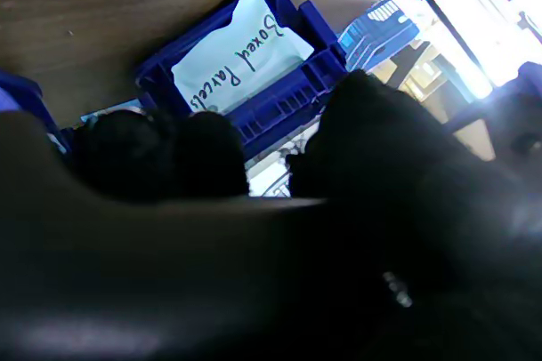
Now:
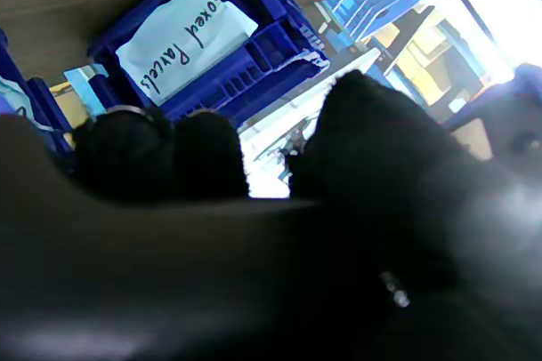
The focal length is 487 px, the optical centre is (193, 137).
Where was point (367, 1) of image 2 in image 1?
[365, 38]
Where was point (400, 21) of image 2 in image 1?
[398, 57]
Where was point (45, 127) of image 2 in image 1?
hidden
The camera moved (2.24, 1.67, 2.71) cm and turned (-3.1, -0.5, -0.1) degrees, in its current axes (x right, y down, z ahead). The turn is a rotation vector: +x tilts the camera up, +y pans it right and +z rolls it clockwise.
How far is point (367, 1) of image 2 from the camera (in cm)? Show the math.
Same point in image 1: (365, 38)
Lens distortion: small
With the camera's turn undone = (365, 38) rotated by (3.1, 0.5, 0.1) degrees = (372, 10)
Shift in y = 10 - 1 = 9 px, too small to triangulate
Depth: about 110.1 cm
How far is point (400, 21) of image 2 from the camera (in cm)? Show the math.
Same point in image 1: (398, 57)
Lens distortion: small
With the camera's turn undone = (398, 57) rotated by (3.1, 0.5, 0.1) degrees = (405, 30)
Shift in y = 30 - 21 = 9 px, too small to triangulate
Depth: about 109.7 cm
